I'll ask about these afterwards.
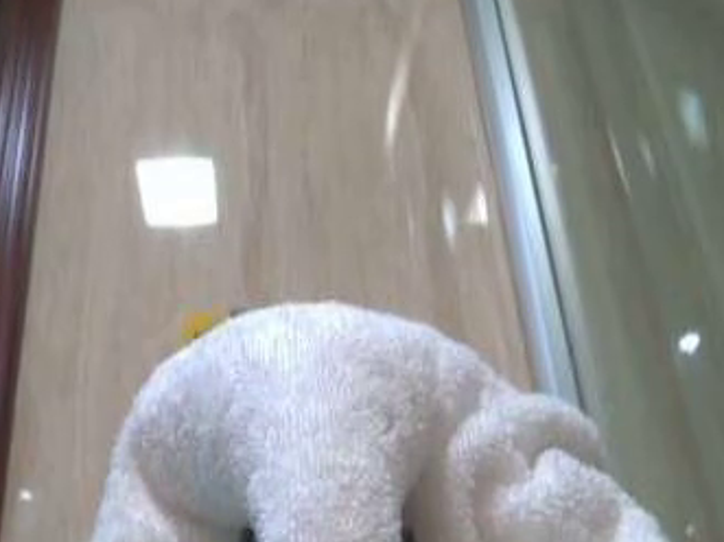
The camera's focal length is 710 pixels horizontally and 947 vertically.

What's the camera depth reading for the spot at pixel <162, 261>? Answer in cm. 73.0 cm
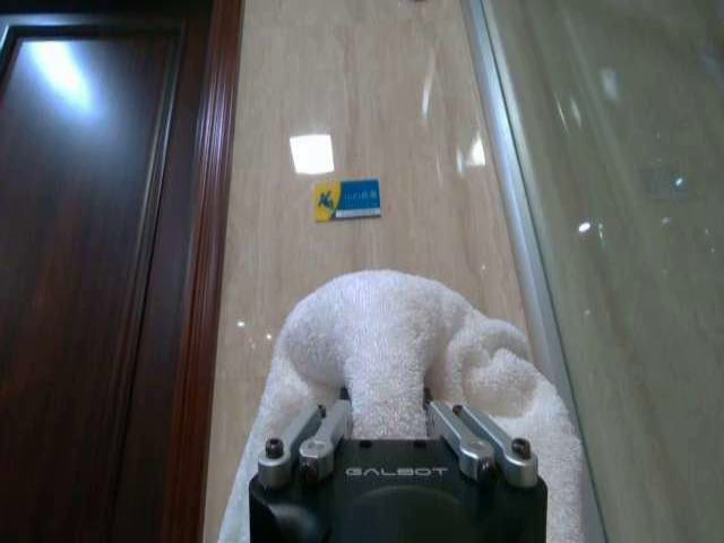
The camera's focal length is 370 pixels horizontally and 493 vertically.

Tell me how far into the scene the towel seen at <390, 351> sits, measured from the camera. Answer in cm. 18.9 cm
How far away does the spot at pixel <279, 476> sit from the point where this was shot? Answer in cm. 12.4 cm
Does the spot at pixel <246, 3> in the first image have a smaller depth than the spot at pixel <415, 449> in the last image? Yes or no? No
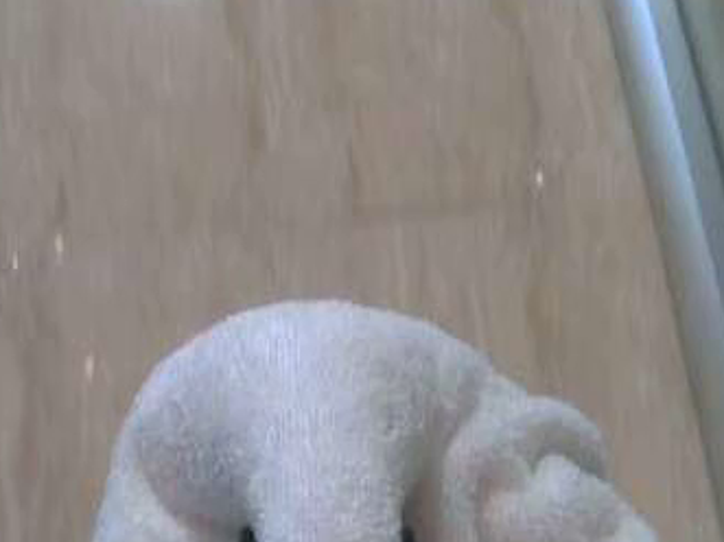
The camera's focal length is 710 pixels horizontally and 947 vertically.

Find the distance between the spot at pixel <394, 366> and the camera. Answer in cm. 20.8 cm
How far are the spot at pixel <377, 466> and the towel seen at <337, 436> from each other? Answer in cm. 1.2 cm
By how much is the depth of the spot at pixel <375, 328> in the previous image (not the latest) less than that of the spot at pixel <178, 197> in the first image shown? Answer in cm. 56.7 cm
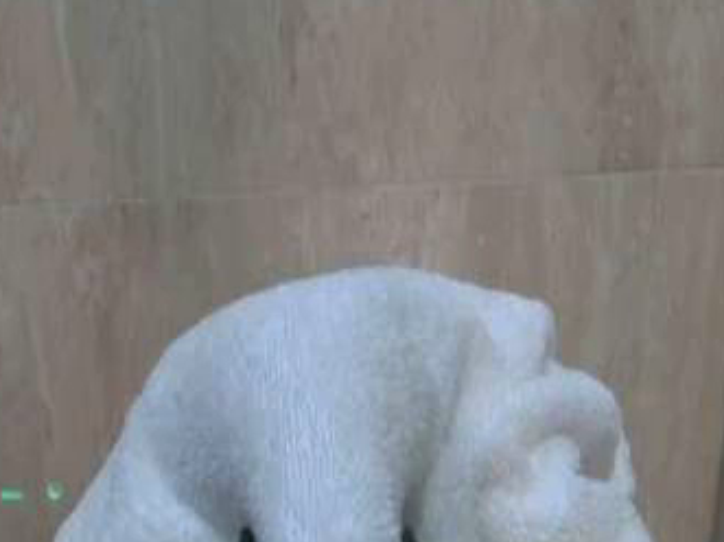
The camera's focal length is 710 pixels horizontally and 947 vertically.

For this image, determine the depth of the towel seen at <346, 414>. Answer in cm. 19.9 cm
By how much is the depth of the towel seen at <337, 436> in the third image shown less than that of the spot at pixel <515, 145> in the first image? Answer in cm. 62.6 cm
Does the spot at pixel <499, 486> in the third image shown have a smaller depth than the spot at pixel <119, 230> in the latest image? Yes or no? Yes
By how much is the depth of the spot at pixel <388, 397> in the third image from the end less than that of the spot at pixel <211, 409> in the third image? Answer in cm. 3.4 cm
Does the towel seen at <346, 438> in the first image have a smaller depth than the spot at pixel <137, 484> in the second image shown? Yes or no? Yes
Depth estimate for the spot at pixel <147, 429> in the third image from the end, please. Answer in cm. 68.5 cm
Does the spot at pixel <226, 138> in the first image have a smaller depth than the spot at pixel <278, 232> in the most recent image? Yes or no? No
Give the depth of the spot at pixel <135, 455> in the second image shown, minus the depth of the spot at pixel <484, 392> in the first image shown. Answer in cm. 44.0 cm
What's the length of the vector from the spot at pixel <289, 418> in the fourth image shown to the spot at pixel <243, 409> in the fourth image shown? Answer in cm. 1.6 cm
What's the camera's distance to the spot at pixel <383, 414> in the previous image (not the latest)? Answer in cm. 19.9 cm
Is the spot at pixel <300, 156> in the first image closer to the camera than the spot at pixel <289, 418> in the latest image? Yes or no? No
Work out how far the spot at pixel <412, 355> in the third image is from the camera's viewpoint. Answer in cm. 21.2 cm
